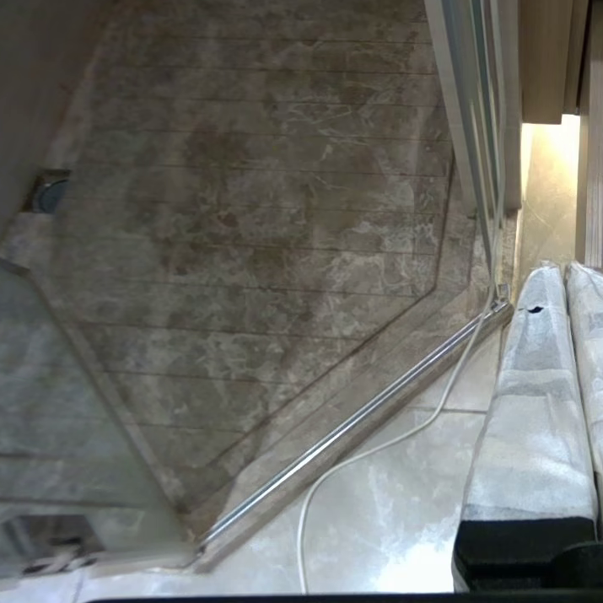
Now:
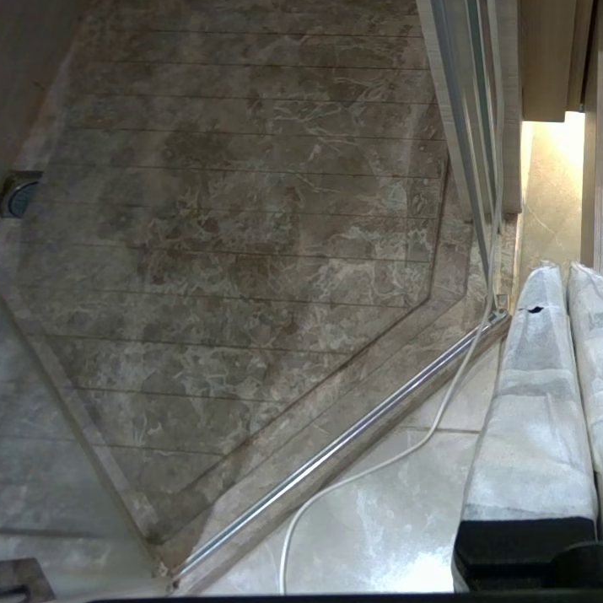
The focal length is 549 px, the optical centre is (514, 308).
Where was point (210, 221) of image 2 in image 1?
[229, 216]
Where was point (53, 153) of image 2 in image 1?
[80, 152]
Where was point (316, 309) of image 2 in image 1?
[329, 299]
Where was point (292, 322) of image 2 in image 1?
[307, 310]
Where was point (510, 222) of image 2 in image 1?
[511, 217]
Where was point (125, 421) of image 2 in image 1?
[152, 401]
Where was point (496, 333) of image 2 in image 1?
[498, 321]
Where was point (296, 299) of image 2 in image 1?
[311, 289]
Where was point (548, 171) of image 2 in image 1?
[546, 170]
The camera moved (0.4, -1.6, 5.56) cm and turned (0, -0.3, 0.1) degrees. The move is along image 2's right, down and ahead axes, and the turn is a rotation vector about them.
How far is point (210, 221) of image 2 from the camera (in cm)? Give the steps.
Same point in image 1: (229, 216)
Lens distortion: small
With the camera's turn undone = (229, 216) rotated by (0, 0.3, -0.1) degrees = (232, 217)
Parallax in x = 232 - 210 = 22 px
Pixels from centre = 232 - 514 = -282 px
Depth = (focal length * move right - pixels from centre * move ahead) / parallax = (549 * 0.4 - (-282) * 5.56) / 22 = (219.6 - (-1567.92)) / 22 = 1787.52 / 22 = 81.3 cm
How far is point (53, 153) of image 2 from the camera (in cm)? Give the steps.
Same point in image 1: (80, 152)
Lens distortion: small
With the camera's turn undone = (80, 152) rotated by (0, 0.3, -0.1) degrees = (84, 153)
Parallax in x = 84 - 53 = 31 px
Pixels from centre = 84 - 514 = -430 px
Depth = (focal length * move right - pixels from centre * move ahead) / parallax = (549 * 0.4 - (-430) * 5.56) / 31 = (219.6 - (-2390.8)) / 31 = 2610.4 / 31 = 84.2 cm
